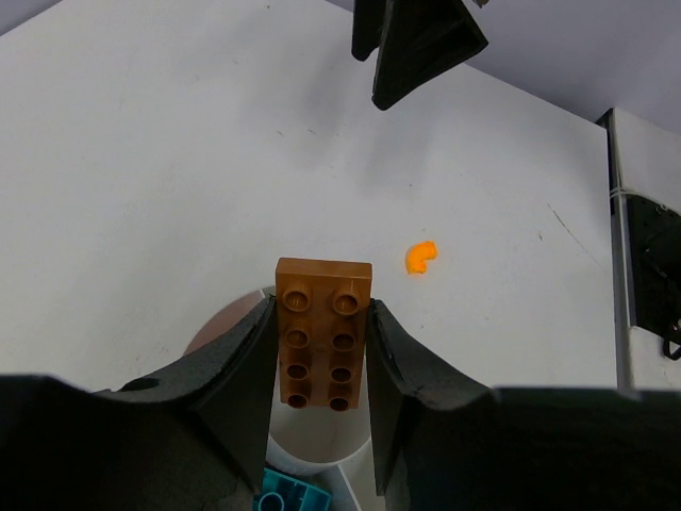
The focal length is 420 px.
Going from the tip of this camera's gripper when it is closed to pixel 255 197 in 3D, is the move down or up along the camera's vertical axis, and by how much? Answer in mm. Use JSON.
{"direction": "up", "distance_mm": 75}

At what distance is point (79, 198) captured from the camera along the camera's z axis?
0.348 meters

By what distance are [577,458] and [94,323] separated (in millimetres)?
336

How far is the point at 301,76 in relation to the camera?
0.503 metres

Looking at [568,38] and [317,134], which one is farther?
[568,38]

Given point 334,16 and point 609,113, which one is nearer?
point 334,16

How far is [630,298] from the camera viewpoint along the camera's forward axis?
437 millimetres

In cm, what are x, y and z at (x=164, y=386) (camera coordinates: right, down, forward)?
(-3.1, 2.3, 7.3)

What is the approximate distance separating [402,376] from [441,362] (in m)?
0.013

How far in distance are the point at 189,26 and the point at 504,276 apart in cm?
46.6

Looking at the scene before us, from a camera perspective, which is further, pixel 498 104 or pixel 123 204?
pixel 498 104

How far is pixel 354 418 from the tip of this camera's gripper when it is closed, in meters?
0.079

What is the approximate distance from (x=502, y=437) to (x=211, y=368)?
0.064 metres

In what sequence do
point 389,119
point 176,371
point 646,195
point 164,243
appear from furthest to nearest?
point 646,195 > point 389,119 > point 164,243 > point 176,371

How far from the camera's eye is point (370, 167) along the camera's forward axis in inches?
17.78

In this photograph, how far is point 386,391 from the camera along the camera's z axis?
0.087m

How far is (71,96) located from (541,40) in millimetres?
607

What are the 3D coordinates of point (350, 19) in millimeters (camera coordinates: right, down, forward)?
(17, -343, 594)

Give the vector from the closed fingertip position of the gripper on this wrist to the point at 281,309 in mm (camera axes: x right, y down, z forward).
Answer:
(-13, -1, -9)

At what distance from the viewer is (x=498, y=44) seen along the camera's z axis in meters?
0.616

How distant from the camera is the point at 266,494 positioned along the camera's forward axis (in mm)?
213

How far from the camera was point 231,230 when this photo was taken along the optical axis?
369 millimetres

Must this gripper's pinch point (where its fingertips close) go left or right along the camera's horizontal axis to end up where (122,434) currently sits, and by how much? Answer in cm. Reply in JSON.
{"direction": "left", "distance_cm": 1.9}

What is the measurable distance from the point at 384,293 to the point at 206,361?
0.294 m

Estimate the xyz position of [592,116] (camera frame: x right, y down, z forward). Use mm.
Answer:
(403, -226, 656)

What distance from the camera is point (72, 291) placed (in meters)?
0.309

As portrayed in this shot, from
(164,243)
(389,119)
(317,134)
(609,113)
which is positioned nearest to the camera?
(164,243)
